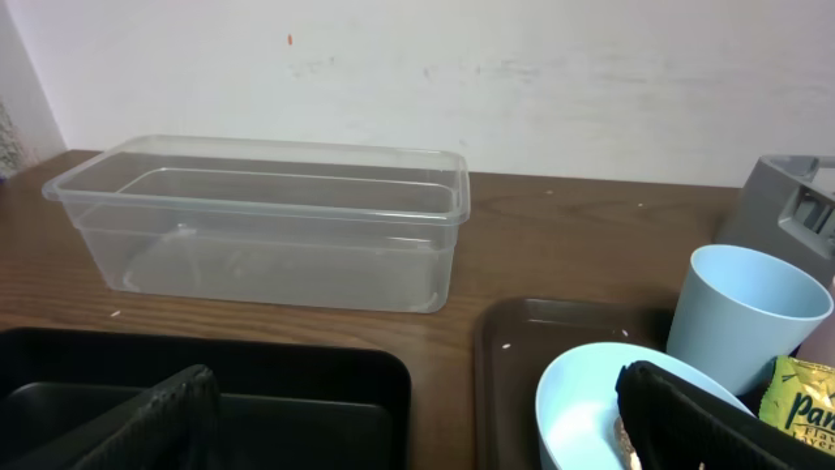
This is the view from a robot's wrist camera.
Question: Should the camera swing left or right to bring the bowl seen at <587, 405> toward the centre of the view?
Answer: right

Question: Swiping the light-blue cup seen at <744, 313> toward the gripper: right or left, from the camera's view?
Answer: left

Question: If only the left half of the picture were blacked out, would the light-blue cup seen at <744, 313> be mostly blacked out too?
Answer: no

